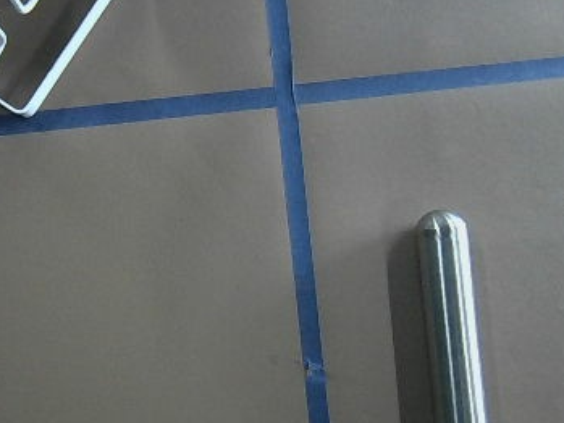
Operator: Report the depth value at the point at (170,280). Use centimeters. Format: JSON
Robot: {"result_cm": 35.7}
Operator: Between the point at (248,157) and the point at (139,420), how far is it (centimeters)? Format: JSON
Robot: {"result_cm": 13.7}
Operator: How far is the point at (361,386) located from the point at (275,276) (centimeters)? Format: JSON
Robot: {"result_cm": 6.8}
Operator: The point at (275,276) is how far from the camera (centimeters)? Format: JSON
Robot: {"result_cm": 36.3}
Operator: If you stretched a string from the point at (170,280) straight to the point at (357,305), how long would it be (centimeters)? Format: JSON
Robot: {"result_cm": 9.2}
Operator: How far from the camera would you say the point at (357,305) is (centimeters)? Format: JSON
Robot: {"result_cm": 36.7}
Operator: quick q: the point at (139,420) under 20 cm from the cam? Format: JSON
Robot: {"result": false}
